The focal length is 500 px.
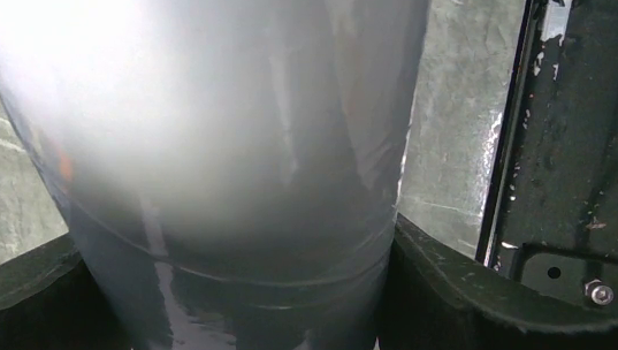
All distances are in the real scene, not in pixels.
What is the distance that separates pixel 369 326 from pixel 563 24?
0.663ft

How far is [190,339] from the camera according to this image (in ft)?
0.273

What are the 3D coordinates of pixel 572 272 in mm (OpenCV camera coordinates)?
(131, 48, 258)

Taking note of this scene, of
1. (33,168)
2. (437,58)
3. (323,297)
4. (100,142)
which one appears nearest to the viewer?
(100,142)

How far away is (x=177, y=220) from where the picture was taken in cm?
6.5

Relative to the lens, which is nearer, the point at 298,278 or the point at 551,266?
the point at 298,278

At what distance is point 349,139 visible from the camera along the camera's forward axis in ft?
0.208

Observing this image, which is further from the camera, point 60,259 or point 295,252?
point 60,259

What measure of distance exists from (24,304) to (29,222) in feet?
0.864

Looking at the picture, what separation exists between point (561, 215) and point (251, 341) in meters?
0.224

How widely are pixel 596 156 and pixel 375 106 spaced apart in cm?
23.1

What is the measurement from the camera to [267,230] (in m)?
0.067

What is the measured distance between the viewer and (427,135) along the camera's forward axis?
10.30 inches

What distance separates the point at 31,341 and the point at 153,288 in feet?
0.067

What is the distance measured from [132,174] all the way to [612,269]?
0.868ft

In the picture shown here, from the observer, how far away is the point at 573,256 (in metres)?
0.259

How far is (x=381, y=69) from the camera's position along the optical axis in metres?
0.061

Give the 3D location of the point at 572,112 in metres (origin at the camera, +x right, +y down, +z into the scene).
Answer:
(0.129, -0.031, 0.250)

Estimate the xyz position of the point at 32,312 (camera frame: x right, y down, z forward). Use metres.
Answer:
(-0.043, 0.021, 0.075)

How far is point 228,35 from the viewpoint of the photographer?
50mm

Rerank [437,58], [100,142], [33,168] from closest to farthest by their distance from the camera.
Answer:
[100,142] < [437,58] < [33,168]

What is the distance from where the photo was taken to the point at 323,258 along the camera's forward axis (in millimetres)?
75
